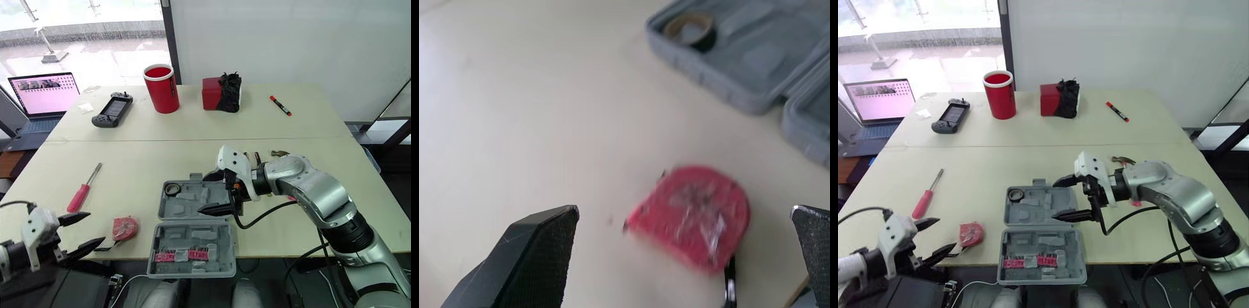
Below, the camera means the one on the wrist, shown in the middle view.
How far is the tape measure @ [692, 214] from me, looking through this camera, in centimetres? 17.1 centimetres
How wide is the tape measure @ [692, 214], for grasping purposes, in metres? 0.055 metres
